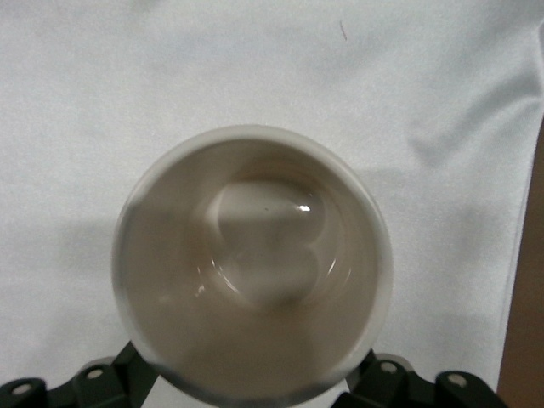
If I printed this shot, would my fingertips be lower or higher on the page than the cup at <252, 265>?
lower
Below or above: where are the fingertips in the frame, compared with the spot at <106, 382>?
above
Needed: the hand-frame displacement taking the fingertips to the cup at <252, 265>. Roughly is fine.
left 1 mm / up 25 mm / forward 19 mm
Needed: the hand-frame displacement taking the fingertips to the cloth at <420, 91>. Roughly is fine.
right 91 mm / up 120 mm / forward 28 mm
